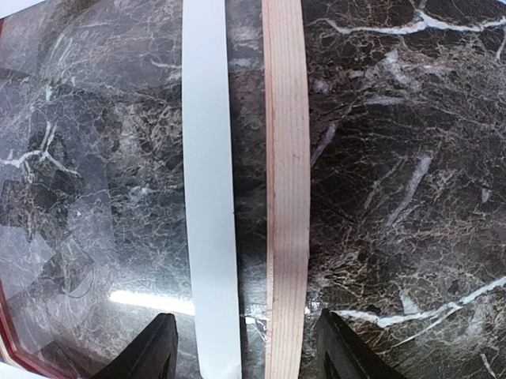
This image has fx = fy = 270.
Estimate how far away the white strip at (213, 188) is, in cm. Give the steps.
Actual span ≈ 2.6 cm
Endpoints: (185, 190), (232, 188)
Apparent span = √((232 - 185)² + (190 - 188)²) = 47 px
Depth = focal length · actual span / apparent span = 270 · 2.6 / 47 = 14.9 cm
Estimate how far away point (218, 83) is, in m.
0.136
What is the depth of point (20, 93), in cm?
17.3
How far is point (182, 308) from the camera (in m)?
0.152
